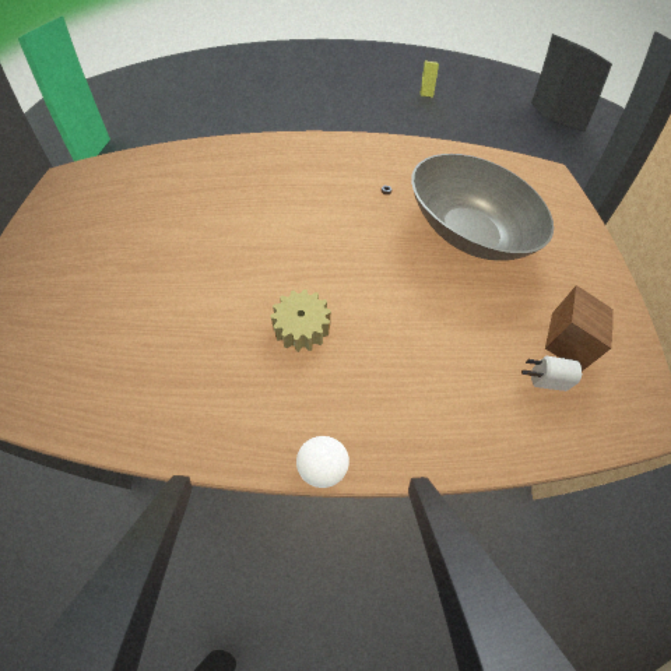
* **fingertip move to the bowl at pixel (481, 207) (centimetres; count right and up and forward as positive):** (+24.2, +12.4, +34.5)
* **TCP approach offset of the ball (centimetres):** 9.5
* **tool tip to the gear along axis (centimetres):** 20.1
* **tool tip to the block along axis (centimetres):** 15.1
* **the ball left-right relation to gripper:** right
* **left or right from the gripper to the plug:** right
